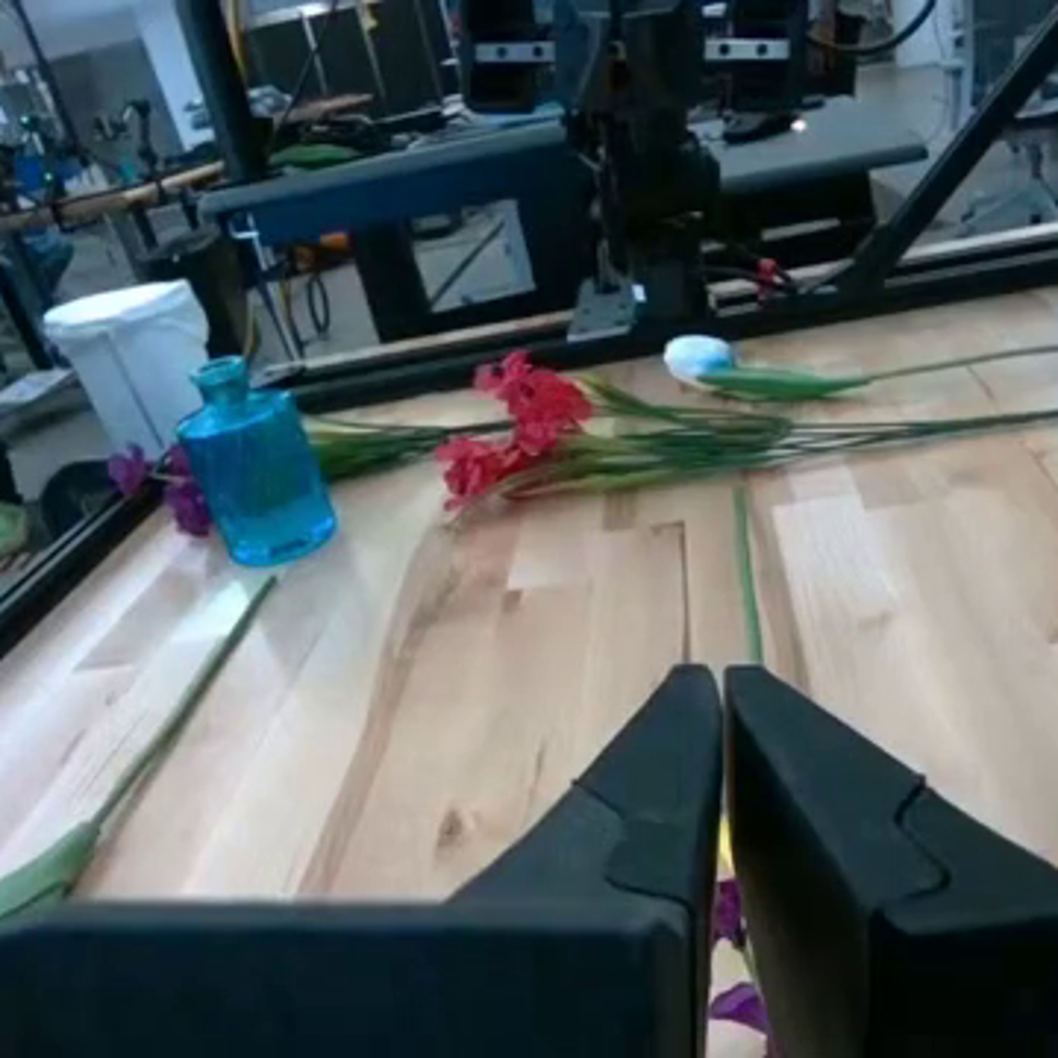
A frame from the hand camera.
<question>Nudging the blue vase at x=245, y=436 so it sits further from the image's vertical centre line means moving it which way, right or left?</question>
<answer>left</answer>
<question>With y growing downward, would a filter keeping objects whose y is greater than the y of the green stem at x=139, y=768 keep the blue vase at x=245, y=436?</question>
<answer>no</answer>
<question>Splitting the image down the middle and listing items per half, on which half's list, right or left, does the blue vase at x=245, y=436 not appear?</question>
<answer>right</answer>
